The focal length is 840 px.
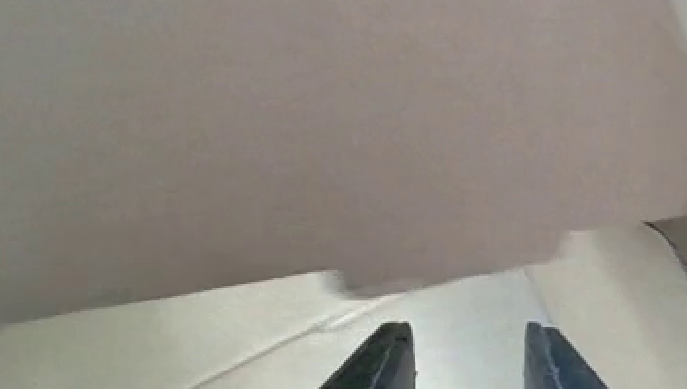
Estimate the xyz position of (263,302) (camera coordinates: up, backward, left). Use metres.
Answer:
(-0.035, -0.274, 0.025)

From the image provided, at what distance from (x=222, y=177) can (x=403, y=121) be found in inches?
1.18

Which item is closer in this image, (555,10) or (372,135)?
(372,135)

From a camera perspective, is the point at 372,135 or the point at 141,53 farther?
the point at 372,135

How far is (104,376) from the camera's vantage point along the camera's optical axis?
12.76 inches

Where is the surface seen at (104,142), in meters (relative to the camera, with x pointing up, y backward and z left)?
(0.005, -0.089, 0.024)

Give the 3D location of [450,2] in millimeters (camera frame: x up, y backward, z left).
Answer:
(28, -121, -16)

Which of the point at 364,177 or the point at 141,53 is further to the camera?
the point at 364,177

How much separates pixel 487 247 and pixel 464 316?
103mm

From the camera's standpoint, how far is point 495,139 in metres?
0.132

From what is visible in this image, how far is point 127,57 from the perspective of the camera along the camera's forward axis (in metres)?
0.089

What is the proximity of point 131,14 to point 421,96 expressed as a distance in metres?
0.044

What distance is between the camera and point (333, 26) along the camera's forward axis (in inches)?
4.19

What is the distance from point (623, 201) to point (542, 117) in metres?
0.038

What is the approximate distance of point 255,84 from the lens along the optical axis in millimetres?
100

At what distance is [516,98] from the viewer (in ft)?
0.443

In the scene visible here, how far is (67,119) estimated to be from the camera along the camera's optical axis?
86mm

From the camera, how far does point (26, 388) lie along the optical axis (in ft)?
1.162

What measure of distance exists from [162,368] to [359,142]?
8.51 inches

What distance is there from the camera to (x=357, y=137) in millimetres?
111

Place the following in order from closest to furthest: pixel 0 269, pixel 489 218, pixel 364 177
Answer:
pixel 0 269 < pixel 364 177 < pixel 489 218

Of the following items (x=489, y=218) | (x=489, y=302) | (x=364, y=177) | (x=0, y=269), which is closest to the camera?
(x=0, y=269)
